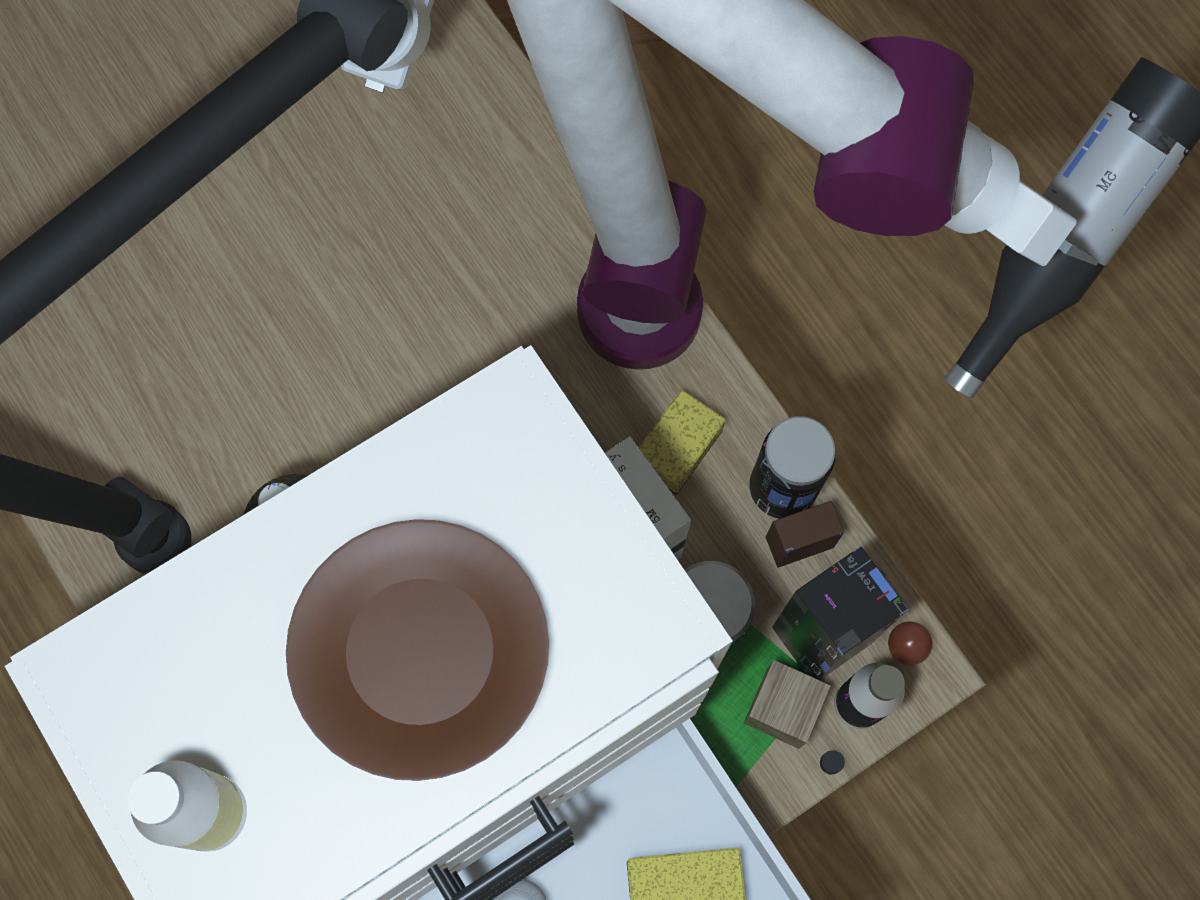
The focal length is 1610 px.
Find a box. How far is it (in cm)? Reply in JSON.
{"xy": [838, 614], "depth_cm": 140.9}
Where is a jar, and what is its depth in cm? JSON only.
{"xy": [792, 466], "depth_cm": 149.7}
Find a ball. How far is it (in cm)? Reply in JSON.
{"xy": [910, 643], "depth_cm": 155.2}
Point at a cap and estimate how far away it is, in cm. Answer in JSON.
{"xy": [832, 762], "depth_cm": 154.5}
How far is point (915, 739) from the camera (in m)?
2.473
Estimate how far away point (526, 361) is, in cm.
118.3
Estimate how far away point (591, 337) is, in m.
1.646
